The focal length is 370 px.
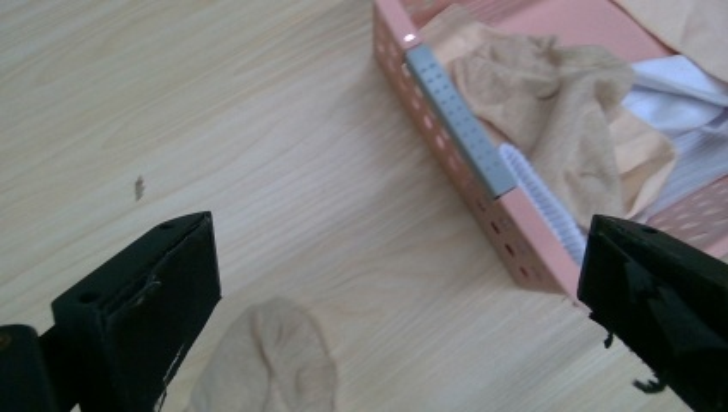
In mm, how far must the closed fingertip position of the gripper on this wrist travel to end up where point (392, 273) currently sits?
125

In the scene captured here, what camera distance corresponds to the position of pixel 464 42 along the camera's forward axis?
25.9cm

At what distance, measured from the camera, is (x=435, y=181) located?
9.70 inches

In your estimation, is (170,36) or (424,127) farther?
(170,36)

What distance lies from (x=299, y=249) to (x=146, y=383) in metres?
0.17

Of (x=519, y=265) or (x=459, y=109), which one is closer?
(x=459, y=109)

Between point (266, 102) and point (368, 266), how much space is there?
0.433 feet

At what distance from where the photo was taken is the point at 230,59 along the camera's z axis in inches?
10.38

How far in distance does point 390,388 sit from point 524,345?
0.279 feet

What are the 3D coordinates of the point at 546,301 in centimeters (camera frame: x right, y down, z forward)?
(11.4, 5.9, 23.1)

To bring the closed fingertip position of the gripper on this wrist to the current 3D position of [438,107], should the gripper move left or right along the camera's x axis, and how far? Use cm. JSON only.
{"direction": "right", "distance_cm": 2.4}

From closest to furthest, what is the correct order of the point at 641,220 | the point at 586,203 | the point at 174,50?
the point at 586,203, the point at 641,220, the point at 174,50

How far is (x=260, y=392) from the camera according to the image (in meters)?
0.22

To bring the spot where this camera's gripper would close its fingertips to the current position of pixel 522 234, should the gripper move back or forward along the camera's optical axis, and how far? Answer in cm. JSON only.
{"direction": "forward", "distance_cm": 4.3}

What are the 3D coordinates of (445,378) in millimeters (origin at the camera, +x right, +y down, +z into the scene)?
(48, 102, 220)

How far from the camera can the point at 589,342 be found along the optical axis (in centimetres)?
22.6

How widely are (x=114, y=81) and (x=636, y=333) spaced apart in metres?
0.32

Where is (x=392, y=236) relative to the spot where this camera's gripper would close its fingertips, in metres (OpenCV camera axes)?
(0.008, 0.011, 0.125)

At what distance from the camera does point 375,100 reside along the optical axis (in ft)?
0.85

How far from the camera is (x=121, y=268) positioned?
6.5 cm

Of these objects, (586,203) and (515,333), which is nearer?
(586,203)

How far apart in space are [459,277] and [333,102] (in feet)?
0.47

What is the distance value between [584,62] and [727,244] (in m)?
0.12

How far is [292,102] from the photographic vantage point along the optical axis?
25.7cm

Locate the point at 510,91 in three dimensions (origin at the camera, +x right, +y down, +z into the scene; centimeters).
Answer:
(9.3, -7.3, 23.5)

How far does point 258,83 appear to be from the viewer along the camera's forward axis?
0.26 meters

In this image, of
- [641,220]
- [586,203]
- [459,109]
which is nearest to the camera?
[459,109]
